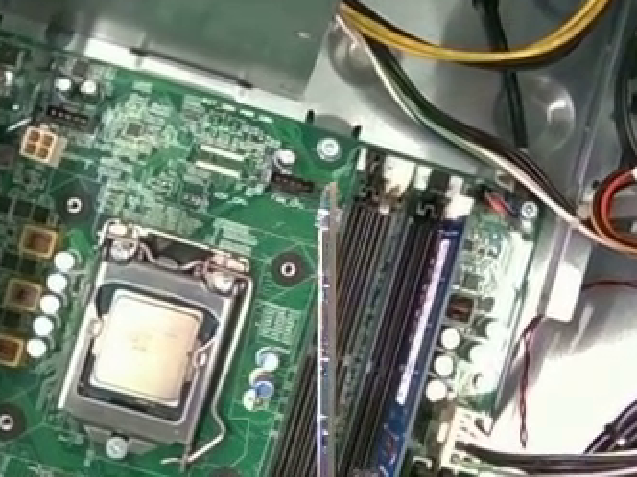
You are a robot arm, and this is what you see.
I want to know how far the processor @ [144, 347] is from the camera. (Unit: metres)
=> 0.250 m.
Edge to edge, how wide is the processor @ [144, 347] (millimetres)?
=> 32 mm.
